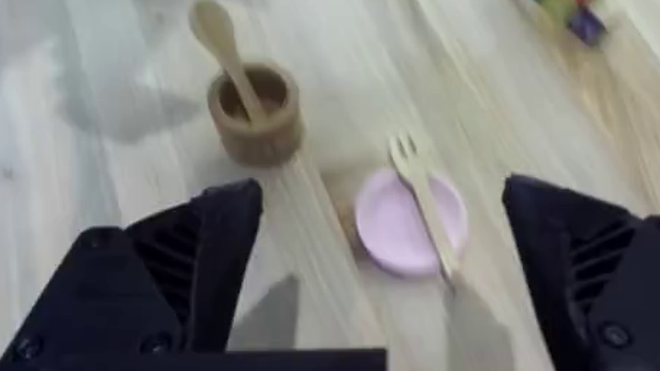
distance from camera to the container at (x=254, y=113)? About 375 millimeters
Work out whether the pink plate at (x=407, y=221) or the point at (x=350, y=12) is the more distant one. The point at (x=350, y=12)
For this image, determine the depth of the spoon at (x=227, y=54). About 336 millimeters
